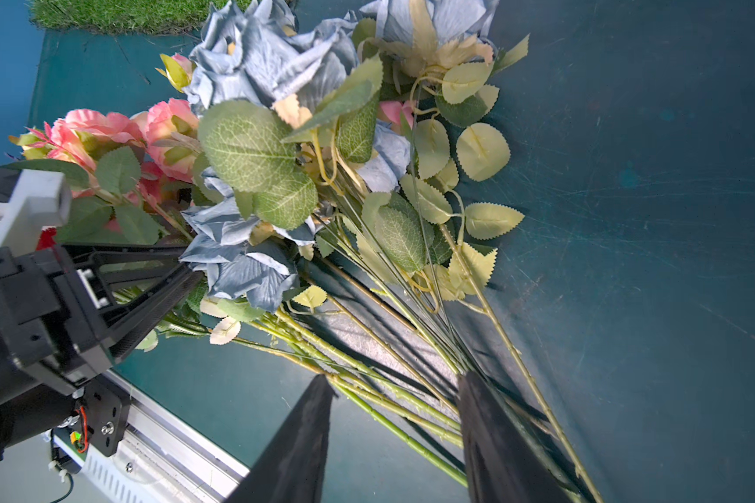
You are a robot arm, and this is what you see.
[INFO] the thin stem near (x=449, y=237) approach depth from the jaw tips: 13cm.
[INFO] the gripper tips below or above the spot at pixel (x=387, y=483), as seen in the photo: Above.
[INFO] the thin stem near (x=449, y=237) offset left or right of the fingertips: Right by 4cm.
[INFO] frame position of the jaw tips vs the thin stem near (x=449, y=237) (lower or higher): Lower.
